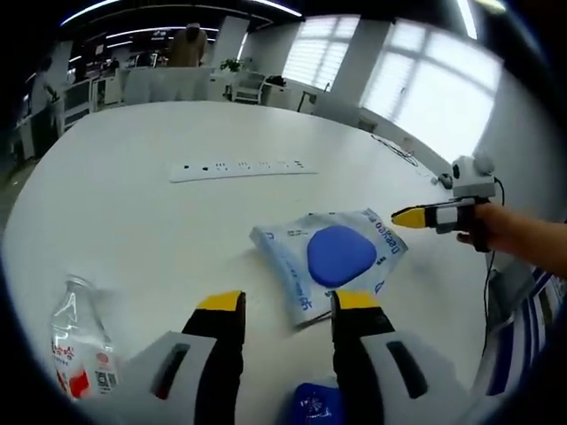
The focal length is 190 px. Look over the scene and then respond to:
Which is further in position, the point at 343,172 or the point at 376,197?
the point at 343,172

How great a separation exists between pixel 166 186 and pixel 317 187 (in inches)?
10.18

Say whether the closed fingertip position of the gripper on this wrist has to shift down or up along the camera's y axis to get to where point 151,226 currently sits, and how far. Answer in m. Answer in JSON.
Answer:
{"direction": "up", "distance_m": 0.032}

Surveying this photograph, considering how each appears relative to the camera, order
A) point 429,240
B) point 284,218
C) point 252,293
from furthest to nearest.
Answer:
point 429,240, point 284,218, point 252,293

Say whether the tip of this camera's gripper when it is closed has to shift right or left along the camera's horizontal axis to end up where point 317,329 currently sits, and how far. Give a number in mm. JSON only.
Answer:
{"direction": "right", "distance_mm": 30}

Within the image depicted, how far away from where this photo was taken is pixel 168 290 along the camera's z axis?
131mm

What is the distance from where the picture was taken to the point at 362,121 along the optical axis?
205.6 cm

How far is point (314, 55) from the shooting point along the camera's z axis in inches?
106.02

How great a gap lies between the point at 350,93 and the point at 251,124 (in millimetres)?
2574

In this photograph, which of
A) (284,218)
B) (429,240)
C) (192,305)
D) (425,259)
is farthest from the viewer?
(429,240)

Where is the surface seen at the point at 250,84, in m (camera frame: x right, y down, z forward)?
(-0.626, -2.058, 2.501)

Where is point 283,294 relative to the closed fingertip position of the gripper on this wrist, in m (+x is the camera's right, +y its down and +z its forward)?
(-0.002, 0.032, 0.046)

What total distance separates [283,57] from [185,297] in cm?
493.1

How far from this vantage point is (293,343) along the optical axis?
0.133 meters

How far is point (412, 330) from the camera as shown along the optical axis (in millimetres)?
163

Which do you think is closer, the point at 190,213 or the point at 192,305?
the point at 192,305

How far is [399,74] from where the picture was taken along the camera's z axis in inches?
65.23

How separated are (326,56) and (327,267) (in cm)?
374.3

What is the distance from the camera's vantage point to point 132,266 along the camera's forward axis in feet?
0.423

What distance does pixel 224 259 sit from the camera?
0.178m

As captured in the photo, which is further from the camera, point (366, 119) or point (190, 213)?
point (366, 119)

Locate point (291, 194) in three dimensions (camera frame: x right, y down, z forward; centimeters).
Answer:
(0.5, -2.6, 30.3)

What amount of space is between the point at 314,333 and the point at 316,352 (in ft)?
0.067

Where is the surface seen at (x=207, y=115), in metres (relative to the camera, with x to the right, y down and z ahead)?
(-0.258, -0.303, 0.500)

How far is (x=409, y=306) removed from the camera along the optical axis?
0.634ft

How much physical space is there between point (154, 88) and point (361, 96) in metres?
2.584

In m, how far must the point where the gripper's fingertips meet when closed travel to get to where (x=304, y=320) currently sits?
0.045
